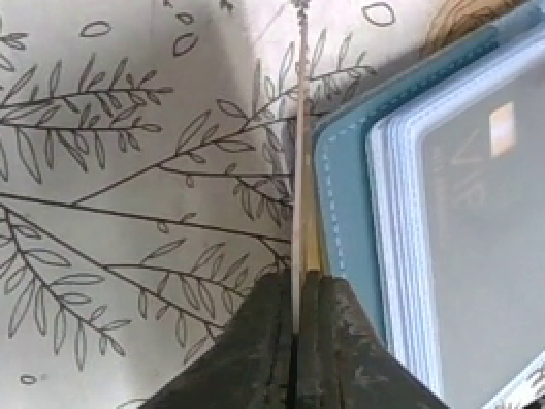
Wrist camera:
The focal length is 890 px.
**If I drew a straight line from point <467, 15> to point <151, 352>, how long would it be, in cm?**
Roughly 9.9 cm.

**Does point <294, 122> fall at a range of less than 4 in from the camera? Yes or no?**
No.

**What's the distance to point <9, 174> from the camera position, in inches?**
Roughly 5.4 in.

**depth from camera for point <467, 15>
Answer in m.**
Roughly 0.193 m.

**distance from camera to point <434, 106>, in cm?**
Roughly 17.5 cm.

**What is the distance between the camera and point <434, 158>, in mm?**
Roughly 180 mm.

